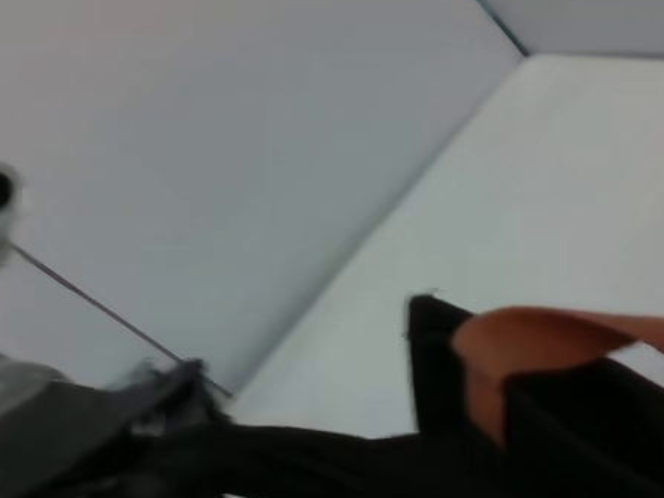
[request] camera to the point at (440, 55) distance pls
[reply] 0.81 m
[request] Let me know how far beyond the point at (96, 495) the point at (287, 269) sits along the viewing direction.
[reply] 0.55 m
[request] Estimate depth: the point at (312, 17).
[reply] 0.76 m
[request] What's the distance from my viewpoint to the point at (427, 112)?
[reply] 0.82 m
